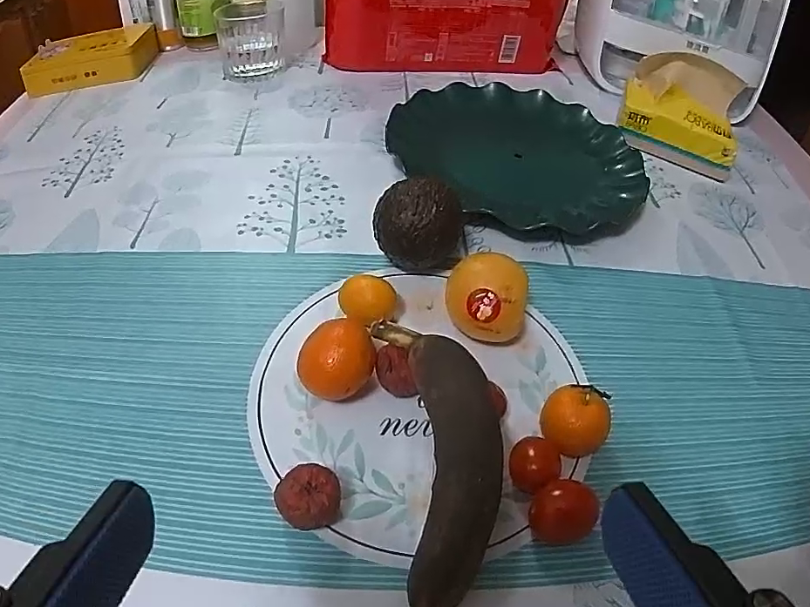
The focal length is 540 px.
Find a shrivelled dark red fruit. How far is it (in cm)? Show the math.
Position in the image: (309, 493)
Endpoints: (274, 496), (340, 496)
Apparent size = 340 - 274 = 66 px
True size ~ 3.2 cm
Depth = focal length * true size / apparent size = 540 * 3.2 / 66 = 26.2 cm
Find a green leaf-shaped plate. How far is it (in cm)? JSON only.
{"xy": [527, 159], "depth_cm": 46.0}
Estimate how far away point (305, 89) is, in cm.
55.3
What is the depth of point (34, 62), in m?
0.564
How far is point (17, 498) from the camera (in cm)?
25.5
